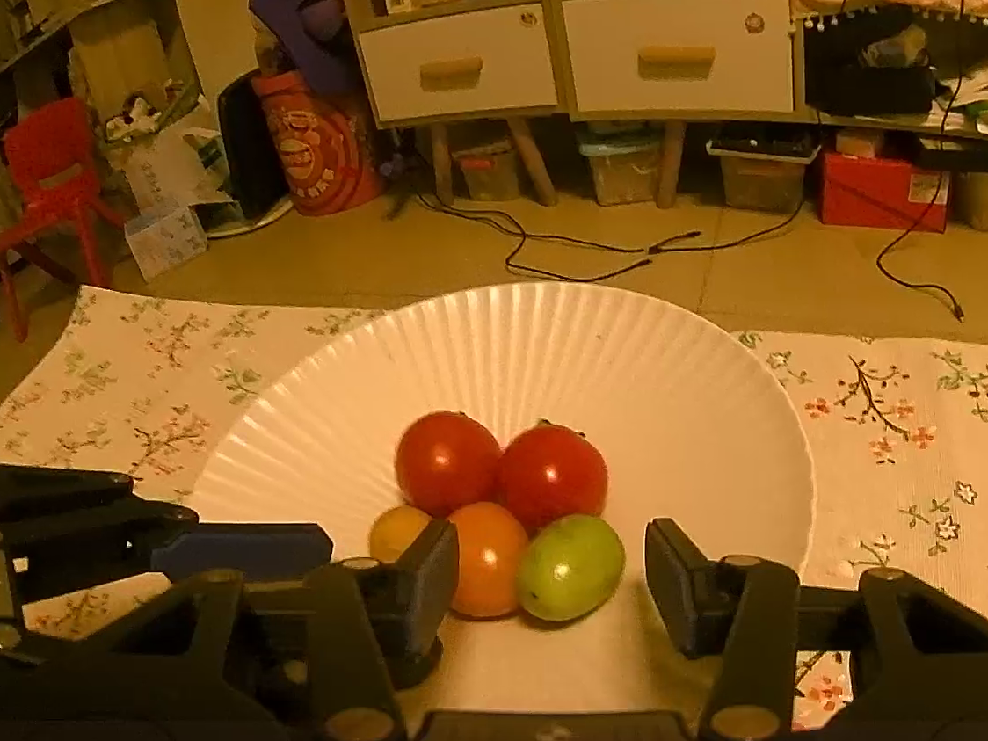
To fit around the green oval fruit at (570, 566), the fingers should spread 0.033m.
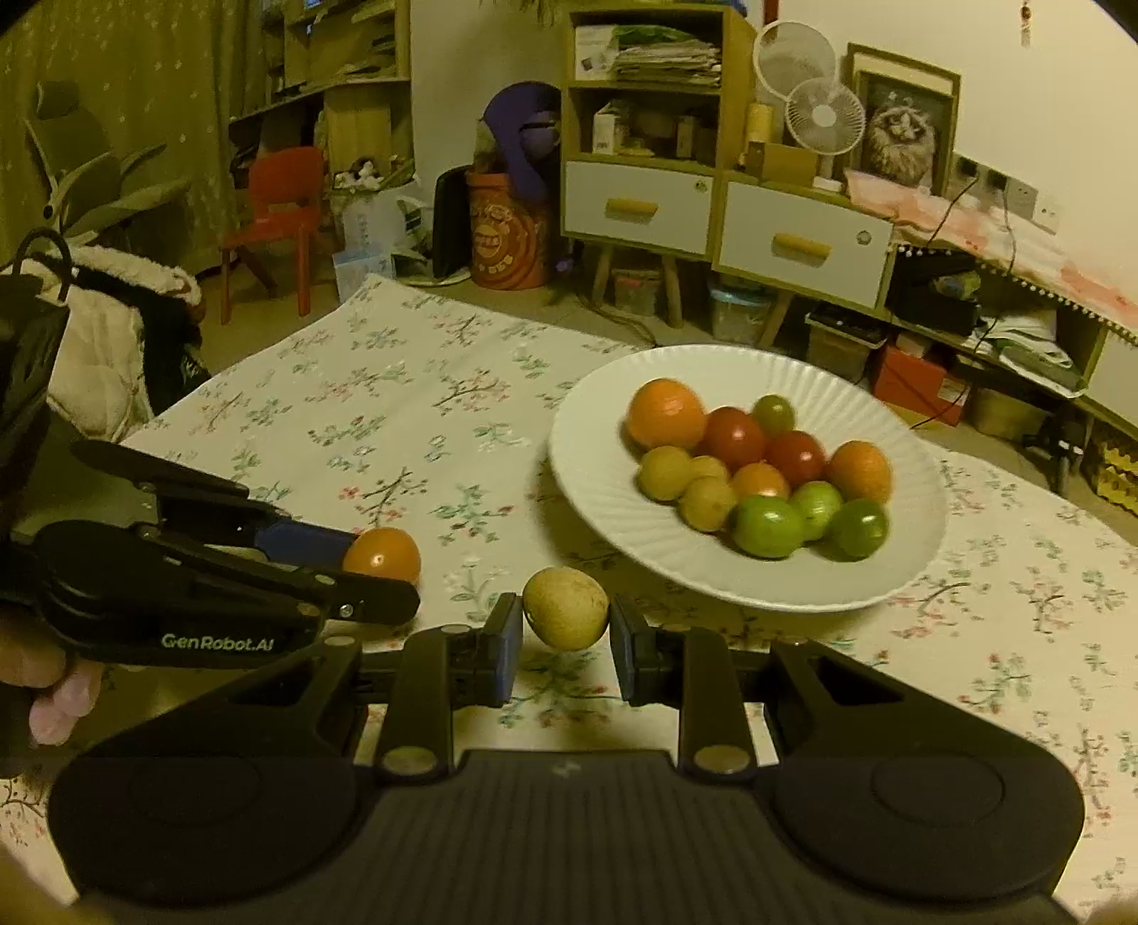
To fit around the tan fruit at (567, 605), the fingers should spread 0.025m.
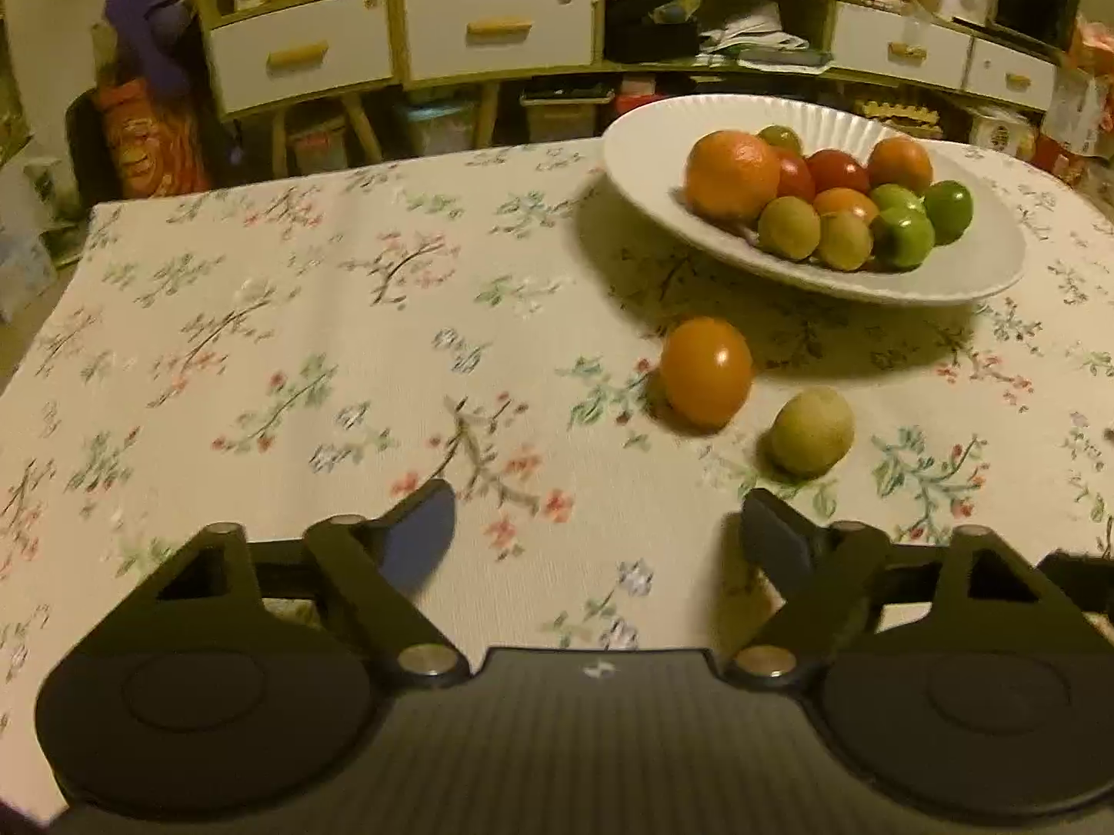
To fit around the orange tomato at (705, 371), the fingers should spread 0.031m.
